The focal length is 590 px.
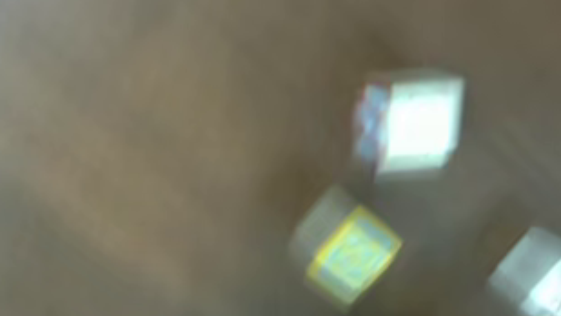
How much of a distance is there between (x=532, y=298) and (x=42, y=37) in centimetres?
24.6

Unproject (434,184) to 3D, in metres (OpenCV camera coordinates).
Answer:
(0.073, 0.013, 0.285)

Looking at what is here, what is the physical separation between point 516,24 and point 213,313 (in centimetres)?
19.1

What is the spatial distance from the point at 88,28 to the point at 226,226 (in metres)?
0.102

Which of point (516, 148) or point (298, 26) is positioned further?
point (516, 148)

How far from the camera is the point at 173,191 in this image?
255 mm

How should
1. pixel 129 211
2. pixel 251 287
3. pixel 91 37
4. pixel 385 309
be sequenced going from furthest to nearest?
pixel 385 309
pixel 251 287
pixel 129 211
pixel 91 37

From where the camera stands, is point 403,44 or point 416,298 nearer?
point 403,44

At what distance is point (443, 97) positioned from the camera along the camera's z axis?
0.790 ft

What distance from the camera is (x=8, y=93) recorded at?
228mm

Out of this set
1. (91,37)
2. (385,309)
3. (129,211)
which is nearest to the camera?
(91,37)

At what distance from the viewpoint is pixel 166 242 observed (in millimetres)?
261

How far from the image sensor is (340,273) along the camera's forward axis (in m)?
0.251

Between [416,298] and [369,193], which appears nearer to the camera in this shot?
[369,193]

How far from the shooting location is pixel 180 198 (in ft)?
0.842

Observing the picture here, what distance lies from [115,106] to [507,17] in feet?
0.573

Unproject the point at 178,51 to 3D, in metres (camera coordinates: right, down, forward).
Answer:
(-0.041, -0.042, 0.240)

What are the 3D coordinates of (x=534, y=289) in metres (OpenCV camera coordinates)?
(0.119, 0.062, 0.280)

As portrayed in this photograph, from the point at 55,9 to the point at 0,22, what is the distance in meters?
0.021

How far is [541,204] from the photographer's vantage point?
30.3 centimetres

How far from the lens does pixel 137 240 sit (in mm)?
257

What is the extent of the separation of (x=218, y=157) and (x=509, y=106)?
0.138m

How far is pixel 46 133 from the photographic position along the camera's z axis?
9.27 inches
